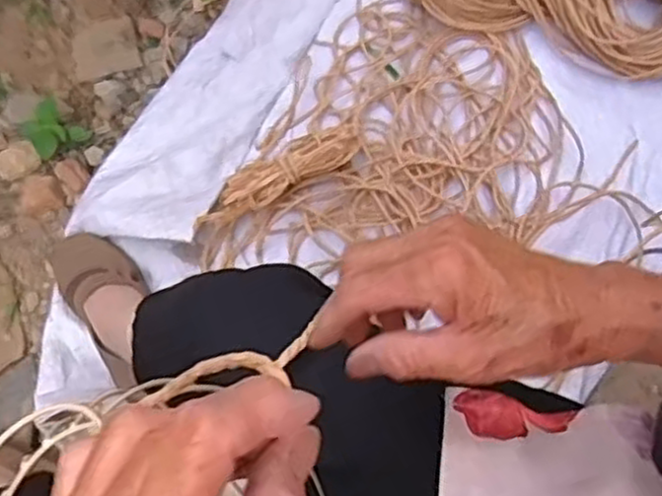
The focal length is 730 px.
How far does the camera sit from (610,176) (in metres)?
0.975

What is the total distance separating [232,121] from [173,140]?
8.8 centimetres

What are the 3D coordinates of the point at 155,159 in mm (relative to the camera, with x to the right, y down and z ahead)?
(-231, -119, 966)

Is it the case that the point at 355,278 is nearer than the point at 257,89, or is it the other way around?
the point at 355,278

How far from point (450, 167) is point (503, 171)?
0.083 metres

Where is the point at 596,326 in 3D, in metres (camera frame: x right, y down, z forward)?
(0.115, 0.033, 0.317)

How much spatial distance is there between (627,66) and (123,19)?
2.425 feet

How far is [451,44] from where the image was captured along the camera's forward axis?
40.33 inches

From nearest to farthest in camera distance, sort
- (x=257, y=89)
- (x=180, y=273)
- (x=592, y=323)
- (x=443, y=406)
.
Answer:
(x=592, y=323)
(x=443, y=406)
(x=180, y=273)
(x=257, y=89)

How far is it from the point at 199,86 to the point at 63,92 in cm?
20.3

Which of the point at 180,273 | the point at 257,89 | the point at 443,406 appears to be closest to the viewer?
the point at 443,406

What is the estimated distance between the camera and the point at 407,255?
1.073ft

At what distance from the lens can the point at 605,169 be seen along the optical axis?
984 millimetres

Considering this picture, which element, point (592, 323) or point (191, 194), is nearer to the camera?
point (592, 323)

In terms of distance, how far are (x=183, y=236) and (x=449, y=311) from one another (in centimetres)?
62.8

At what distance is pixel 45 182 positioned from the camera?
990mm

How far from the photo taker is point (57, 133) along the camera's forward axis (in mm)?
1008

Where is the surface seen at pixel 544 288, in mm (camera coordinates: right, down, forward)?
(94, 17, 321)

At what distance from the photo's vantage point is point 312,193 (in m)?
0.956

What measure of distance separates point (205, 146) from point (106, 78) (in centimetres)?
20.5

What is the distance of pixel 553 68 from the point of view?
103.9cm

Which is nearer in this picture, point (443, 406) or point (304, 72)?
point (443, 406)

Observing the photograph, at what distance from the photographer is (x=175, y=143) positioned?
98.1 centimetres
